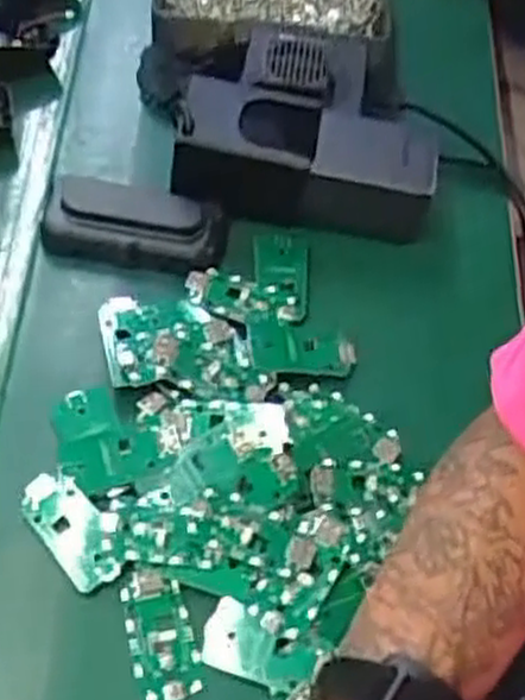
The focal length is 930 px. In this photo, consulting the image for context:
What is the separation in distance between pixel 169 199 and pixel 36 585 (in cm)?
24.5

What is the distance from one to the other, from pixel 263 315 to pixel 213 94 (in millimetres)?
140

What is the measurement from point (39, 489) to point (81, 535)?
0.111 feet

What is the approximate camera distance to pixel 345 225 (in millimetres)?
590

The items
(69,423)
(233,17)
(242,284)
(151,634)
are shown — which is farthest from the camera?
(233,17)

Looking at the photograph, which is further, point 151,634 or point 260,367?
point 260,367

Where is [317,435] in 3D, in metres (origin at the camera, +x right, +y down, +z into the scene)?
(0.029, 0.046, 0.496)

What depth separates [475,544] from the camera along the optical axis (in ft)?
1.226

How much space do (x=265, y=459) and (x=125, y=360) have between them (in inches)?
3.82

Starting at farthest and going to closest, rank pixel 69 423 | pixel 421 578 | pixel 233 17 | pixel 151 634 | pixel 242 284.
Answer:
pixel 233 17
pixel 242 284
pixel 69 423
pixel 151 634
pixel 421 578

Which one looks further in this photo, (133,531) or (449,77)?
(449,77)

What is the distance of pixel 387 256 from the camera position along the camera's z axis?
1.952 ft

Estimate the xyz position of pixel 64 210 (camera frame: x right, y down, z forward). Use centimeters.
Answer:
(-11.7, -8.1, 55.2)

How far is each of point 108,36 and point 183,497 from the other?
0.376 metres

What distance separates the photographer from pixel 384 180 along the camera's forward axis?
1.862 feet

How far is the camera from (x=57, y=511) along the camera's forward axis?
0.462 meters

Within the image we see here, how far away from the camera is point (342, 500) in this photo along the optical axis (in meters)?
0.483

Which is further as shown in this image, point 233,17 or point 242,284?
point 233,17

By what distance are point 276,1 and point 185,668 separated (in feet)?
1.511

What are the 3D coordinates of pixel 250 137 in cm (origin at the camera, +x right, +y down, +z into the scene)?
(-0.8, -12.3, 54.9)

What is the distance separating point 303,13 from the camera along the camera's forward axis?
658 mm

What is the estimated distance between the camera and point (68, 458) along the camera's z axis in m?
0.477

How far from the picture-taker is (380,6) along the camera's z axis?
680 millimetres
